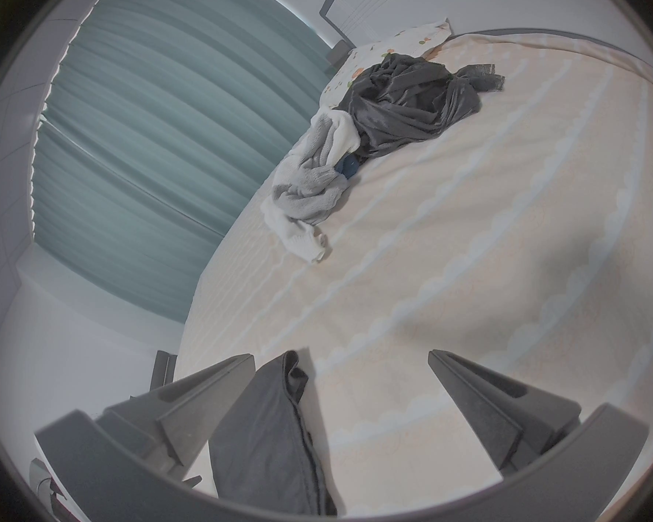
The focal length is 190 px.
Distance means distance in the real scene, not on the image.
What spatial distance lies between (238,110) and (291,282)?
4.661 ft

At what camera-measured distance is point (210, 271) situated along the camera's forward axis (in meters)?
1.101

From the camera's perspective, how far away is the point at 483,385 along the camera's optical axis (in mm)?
48

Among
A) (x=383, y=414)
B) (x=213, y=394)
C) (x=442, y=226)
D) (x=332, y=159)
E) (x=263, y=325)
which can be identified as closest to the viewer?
(x=213, y=394)

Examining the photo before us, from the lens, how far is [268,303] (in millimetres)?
347

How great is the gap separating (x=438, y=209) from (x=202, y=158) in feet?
5.332

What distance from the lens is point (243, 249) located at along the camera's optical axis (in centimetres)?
67.5

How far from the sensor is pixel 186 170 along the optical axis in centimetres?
120.1

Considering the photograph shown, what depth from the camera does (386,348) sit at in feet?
0.505

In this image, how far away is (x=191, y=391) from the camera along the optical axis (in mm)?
52

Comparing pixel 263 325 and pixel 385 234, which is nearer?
pixel 385 234

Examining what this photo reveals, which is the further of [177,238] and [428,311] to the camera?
[177,238]

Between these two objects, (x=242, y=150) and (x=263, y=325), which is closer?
(x=263, y=325)

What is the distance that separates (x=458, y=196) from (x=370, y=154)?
0.186 metres

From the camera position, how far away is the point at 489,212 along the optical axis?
0.131 m

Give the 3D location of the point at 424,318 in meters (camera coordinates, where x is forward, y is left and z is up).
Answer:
(0.142, -0.080, -0.047)

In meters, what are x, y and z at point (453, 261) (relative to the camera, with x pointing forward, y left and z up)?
(0.143, -0.108, 0.000)

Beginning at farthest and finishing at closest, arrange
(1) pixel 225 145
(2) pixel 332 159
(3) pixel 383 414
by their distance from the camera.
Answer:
(1) pixel 225 145, (2) pixel 332 159, (3) pixel 383 414

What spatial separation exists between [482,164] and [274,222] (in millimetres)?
354

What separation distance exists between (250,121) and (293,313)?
56.91 inches

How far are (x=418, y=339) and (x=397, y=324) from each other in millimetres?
23

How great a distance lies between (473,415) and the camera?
0.046 meters

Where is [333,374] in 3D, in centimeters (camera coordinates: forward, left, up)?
(18.0, -0.6, -11.8)
